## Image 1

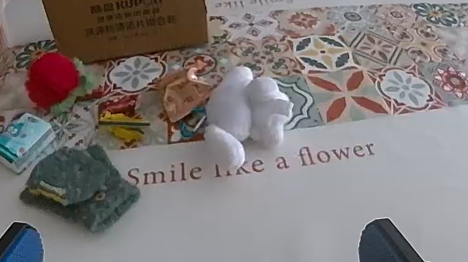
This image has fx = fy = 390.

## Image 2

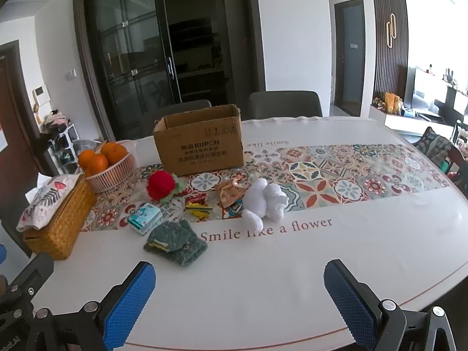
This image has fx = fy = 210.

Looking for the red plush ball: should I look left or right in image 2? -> left
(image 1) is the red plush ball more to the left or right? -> left
